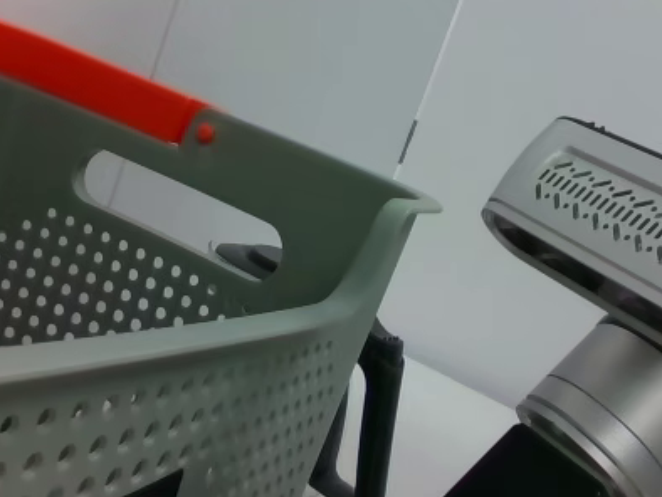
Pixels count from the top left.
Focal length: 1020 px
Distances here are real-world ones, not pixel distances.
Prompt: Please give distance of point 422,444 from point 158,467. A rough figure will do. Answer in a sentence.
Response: The real-world distance between point 422,444 and point 158,467 is approximately 50 cm.

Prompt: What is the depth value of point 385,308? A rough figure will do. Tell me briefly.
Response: Along the camera's viewing axis, point 385,308 is 100 cm out.

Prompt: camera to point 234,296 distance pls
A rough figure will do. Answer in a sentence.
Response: The estimated depth of point 234,296 from the camera is 45 cm.

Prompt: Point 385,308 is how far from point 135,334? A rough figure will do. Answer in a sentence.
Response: In the real scene, point 135,334 and point 385,308 are separated by 78 cm, point to point.

